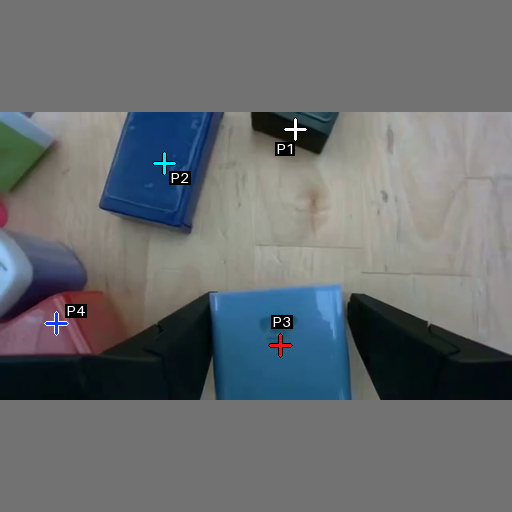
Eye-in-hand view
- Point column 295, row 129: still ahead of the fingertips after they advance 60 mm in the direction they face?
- No.
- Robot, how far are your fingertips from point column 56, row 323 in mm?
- ~81 mm.
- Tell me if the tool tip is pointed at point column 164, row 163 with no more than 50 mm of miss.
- No.
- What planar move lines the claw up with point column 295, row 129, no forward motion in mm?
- 5 mm right, then 68 mm up.
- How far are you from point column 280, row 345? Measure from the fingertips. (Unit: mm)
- ~32 mm.
